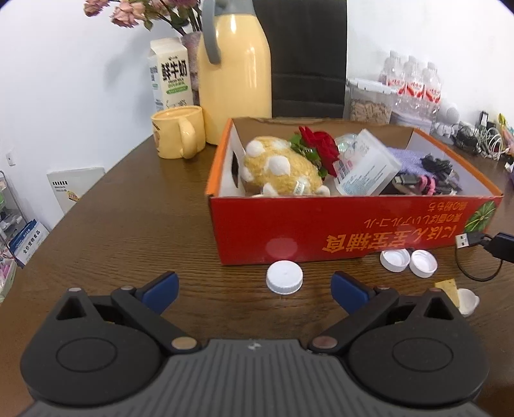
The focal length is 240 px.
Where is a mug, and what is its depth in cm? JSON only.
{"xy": [179, 131], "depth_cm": 36.2}
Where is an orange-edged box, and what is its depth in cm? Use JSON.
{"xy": [298, 229], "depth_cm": 17.5}
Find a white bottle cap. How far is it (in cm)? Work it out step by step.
Location: (284, 275)
Edges: (266, 277), (302, 277)
Apparent size = 302 - 266 = 36 px
True size ≈ 2.8 cm
Distance from the camera = focal length × true size / apparent size = 240 × 2.8 / 36 = 18.7 cm
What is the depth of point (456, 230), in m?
0.19
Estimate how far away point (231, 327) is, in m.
0.16
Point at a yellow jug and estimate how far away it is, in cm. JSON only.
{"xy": [234, 58], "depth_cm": 33.3}
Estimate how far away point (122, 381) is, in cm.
3.9
